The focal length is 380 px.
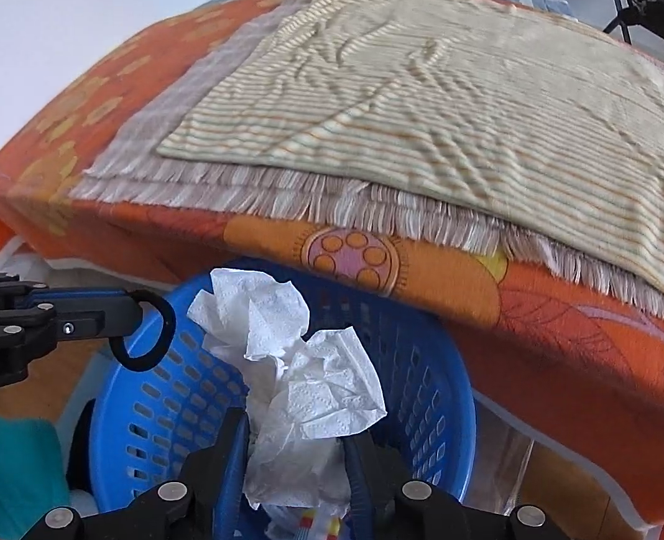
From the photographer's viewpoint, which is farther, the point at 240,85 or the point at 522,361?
the point at 240,85

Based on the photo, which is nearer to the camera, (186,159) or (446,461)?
(446,461)

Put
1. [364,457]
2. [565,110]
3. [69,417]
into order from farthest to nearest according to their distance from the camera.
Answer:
1. [69,417]
2. [565,110]
3. [364,457]

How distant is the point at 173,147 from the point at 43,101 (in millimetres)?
667

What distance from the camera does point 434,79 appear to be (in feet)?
0.954

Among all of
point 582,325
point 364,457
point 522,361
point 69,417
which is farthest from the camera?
point 69,417

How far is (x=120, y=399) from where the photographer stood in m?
0.238

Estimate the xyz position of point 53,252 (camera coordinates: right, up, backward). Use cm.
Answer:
(-43.1, 4.2, -48.6)

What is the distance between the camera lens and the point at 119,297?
0.492 feet

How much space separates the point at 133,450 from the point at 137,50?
0.746 metres

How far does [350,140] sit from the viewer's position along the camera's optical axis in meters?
0.253

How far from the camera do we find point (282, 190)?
0.239m

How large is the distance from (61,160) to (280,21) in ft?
1.144

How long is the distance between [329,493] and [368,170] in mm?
183

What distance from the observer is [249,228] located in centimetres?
22.4

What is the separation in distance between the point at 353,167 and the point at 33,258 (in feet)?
2.718

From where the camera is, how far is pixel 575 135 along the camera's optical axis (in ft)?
0.773

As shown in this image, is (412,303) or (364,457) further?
(412,303)

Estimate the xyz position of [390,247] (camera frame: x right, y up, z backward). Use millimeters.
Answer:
(31, 12, -203)

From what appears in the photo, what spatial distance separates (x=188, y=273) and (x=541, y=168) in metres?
0.316

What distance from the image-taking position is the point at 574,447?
0.788 ft

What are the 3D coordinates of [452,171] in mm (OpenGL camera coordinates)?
(74, 61, -221)

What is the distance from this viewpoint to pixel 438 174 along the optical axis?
8.75 inches
